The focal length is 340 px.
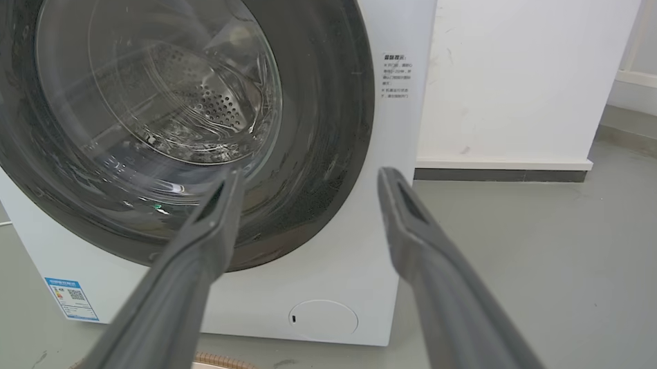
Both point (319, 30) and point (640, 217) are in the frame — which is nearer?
point (319, 30)

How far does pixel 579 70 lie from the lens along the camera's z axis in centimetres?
88.8

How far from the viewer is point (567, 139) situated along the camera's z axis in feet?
3.264

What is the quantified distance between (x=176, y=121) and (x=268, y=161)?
15.3 cm

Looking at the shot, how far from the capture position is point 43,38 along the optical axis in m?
0.352

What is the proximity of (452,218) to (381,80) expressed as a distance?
66.3 centimetres

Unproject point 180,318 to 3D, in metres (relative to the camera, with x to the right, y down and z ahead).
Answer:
(-0.033, 0.029, 0.075)

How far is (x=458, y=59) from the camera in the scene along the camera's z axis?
0.899 metres

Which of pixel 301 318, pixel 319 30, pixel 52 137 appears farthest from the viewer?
pixel 301 318

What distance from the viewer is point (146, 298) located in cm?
7.3

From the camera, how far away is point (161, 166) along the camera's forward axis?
47.2 centimetres

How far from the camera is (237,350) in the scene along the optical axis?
0.617 m

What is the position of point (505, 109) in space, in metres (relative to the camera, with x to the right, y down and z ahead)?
(0.485, -0.208, 0.960)

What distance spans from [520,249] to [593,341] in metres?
0.235

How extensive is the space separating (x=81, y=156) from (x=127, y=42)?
16.6 cm

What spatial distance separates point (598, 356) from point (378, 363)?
369 millimetres

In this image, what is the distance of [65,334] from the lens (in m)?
0.639

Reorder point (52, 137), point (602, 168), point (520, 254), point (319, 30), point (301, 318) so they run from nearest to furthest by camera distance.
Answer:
point (319, 30), point (52, 137), point (301, 318), point (520, 254), point (602, 168)

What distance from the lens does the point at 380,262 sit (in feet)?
1.647

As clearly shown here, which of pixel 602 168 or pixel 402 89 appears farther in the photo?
pixel 602 168

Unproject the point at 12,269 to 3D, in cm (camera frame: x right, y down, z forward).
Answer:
(-76.7, 21.1, 77.4)

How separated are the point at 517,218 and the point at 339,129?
0.763 metres

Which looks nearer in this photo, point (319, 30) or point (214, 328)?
point (319, 30)
